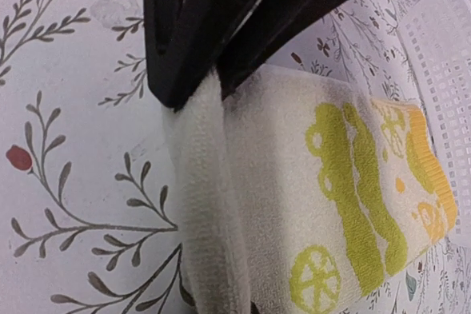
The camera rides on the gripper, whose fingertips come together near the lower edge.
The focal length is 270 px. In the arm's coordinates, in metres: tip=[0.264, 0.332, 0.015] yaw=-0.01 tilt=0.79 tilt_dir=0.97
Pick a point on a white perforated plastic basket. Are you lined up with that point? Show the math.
White perforated plastic basket: pixel (441, 30)
Where the gripper would land, going straight down: (219, 306)
Error right in the picture ~ 0.237 m
Error up in the picture ~ 0.215 m
Picture right, in the arm's axes = (cos(yaw), sin(yaw)) = (cos(-0.01), sin(-0.01)) = (1.000, -0.010)
Picture up, in the arm's axes = (-sin(yaw), cos(yaw)) = (0.010, 1.000)
Move = error right * picture right + error up * picture up = 0.237 * (1.000, -0.010) + 0.215 * (0.010, 1.000) = (0.239, 0.213) m
Target = tip + move = (0.264, 0.332) + (0.239, 0.213) = (0.503, 0.545) m
Length of the move = sqrt(0.239**2 + 0.213**2) = 0.320 m
Lined up (within 0.02 m)? 0.320 >= 0.02, so no
